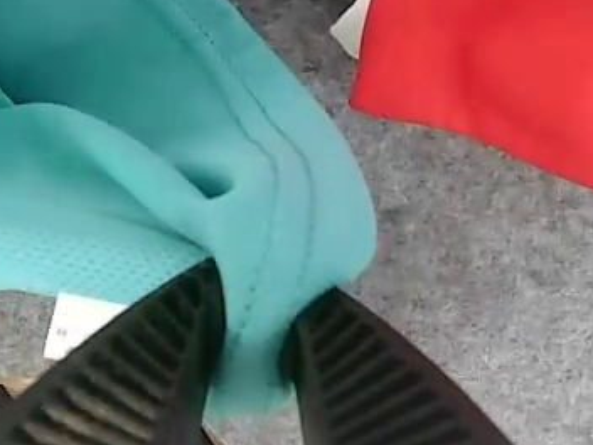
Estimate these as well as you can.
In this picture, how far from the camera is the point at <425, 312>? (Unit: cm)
23.6 cm
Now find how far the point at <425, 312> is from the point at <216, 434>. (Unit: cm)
7.7 cm
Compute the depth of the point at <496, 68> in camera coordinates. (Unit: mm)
163 mm
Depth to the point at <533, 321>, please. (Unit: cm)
23.8 cm
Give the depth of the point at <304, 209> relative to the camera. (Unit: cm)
14.0 cm
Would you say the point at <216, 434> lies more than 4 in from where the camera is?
Yes
